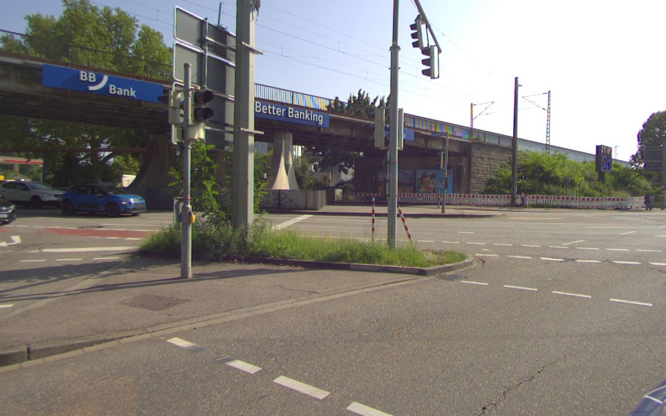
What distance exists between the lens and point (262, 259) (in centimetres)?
836

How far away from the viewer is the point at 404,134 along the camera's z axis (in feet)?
109

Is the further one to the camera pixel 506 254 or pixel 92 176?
pixel 92 176

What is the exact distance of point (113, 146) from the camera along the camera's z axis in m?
51.4

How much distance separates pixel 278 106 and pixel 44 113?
13278mm

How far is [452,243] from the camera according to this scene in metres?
11.1

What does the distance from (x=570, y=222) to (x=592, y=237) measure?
597 centimetres

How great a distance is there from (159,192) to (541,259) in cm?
2158

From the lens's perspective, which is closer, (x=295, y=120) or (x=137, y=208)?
(x=137, y=208)

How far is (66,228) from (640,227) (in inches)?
828

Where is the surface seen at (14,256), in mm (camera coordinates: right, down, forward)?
(-6897, 1012, 8848)

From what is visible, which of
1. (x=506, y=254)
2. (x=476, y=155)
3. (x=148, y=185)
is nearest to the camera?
(x=506, y=254)

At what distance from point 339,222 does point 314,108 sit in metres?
13.7

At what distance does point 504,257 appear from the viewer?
899 cm

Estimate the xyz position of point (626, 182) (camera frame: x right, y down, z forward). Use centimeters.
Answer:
(3478, -293, 4908)

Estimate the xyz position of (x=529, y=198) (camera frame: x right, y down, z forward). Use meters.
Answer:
(17.42, -0.80, 36.61)

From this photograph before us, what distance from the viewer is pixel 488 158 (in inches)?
1690

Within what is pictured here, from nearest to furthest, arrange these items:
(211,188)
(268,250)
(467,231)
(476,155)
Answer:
(211,188)
(268,250)
(467,231)
(476,155)

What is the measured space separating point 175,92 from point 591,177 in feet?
158

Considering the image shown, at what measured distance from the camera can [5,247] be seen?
10079 mm

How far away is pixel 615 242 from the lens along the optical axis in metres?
11.6

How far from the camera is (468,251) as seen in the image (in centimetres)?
909
